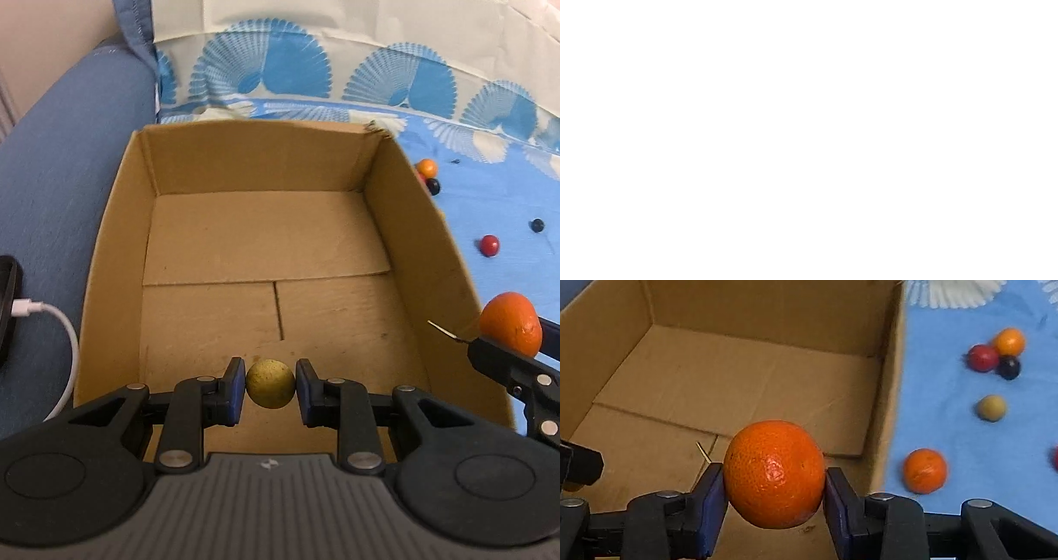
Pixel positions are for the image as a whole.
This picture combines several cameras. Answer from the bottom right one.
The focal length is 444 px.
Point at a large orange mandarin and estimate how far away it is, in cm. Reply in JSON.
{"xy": [774, 474], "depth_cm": 12.8}
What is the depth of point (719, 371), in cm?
45.4
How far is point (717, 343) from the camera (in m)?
0.486
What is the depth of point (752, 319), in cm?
47.0
